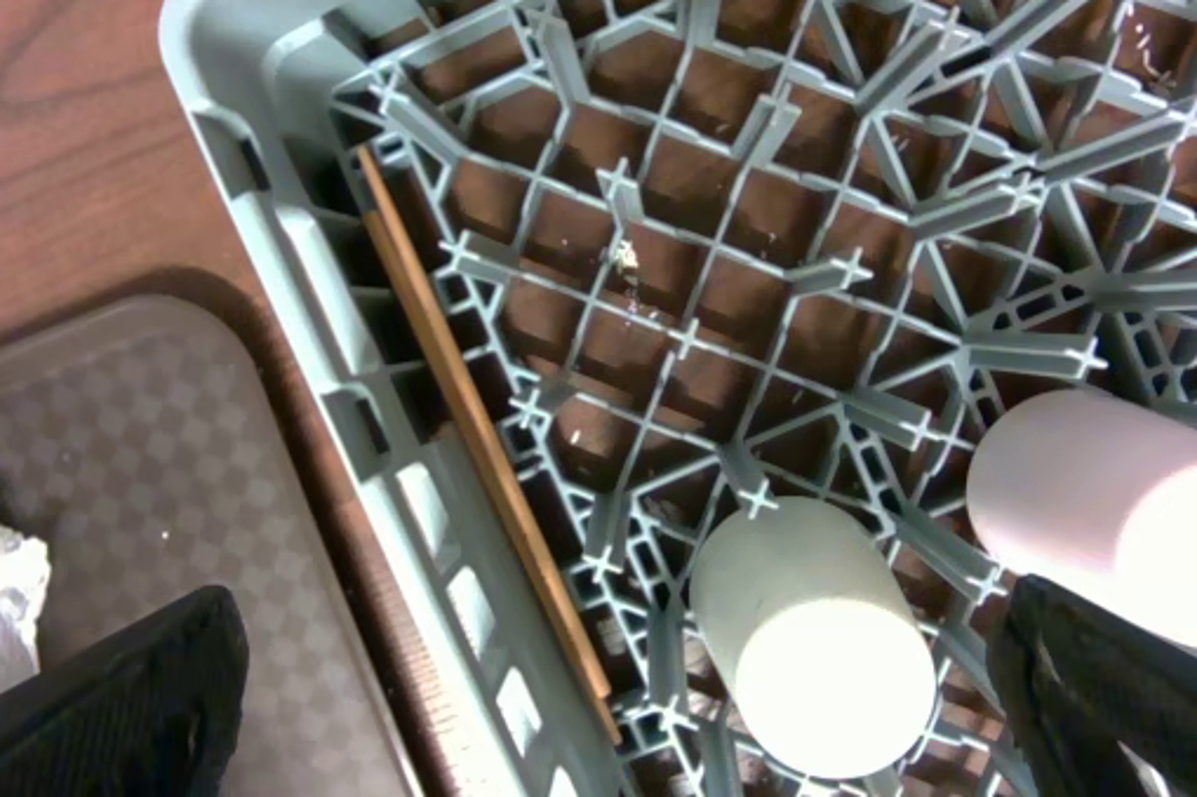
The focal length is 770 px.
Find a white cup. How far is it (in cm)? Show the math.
Pixel: (798, 605)
Edges: (724, 683), (901, 595)
Apparent span = √((901 - 724)² + (683 - 595)²) = 198 px
Real span ≈ 6.0 cm
Depth = focal length · real span / apparent span = 770 · 6.0 / 198 = 23.3 cm
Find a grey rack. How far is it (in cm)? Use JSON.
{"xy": [1155, 299], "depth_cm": 27.1}
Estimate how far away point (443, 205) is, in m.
0.323
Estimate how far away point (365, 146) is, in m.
0.310
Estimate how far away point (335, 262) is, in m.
0.268
